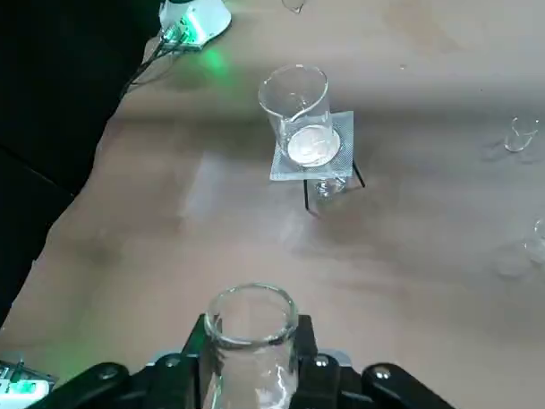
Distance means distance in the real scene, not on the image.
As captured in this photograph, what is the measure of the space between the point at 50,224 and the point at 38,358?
313 mm

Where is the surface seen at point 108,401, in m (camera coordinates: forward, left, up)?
(0.096, 0.046, -0.055)

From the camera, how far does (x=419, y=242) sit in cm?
55.7

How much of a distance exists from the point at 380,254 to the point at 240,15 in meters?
0.82

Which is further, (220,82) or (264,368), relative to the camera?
(220,82)

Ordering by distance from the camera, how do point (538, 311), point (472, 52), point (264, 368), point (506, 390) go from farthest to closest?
point (472, 52), point (538, 311), point (506, 390), point (264, 368)

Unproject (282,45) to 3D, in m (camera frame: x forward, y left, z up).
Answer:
(0.893, -0.026, 0.410)

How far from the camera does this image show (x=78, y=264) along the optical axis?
739 millimetres

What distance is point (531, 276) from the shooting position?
488mm

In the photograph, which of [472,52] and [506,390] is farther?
[472,52]

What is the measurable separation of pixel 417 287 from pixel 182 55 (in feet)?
2.87

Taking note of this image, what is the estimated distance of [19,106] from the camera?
750 millimetres

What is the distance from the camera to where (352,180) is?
64.6 centimetres

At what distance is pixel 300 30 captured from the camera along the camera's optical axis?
0.90m

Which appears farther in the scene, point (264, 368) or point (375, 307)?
point (375, 307)

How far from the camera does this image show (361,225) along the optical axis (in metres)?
0.60

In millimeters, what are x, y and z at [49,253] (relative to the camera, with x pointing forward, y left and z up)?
(779, 502, -111)

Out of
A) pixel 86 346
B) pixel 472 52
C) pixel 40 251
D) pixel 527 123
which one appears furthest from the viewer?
pixel 40 251

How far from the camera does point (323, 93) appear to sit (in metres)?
0.43

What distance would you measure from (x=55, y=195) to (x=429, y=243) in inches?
32.73

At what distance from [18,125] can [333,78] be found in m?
0.70

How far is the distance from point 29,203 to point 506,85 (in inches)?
40.46

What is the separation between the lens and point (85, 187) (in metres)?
0.85
